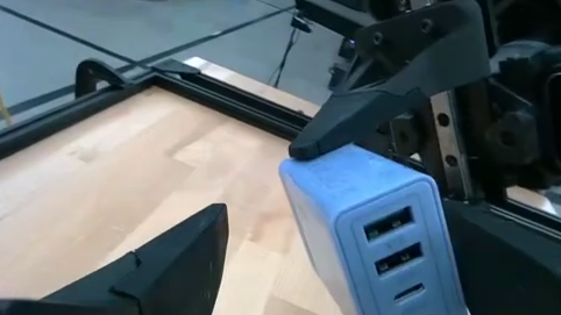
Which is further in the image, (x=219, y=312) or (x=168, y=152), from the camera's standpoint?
(x=168, y=152)

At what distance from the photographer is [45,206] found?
35.1 centimetres

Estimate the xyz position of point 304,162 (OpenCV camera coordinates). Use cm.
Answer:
(0.8, 0.1, 12.1)

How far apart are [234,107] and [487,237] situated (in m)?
0.531

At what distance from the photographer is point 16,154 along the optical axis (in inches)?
15.53

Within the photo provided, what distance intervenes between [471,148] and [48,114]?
1.452 feet

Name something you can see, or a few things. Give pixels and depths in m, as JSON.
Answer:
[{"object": "light blue charger block", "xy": [380, 244], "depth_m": 0.084}]

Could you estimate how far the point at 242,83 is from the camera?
707 millimetres

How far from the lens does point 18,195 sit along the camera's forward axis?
351mm

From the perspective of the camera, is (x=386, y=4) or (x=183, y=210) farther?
(x=183, y=210)

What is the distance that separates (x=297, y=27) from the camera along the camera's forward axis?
1.098 m

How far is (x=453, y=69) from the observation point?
0.440 ft

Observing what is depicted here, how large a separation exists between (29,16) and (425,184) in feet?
11.038

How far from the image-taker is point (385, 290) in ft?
0.284

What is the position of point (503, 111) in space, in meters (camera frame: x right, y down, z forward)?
(0.095, -0.020, 0.155)

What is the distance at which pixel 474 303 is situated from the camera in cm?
8.7

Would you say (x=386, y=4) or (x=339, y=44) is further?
(x=339, y=44)

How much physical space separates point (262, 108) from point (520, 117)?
1.631 feet
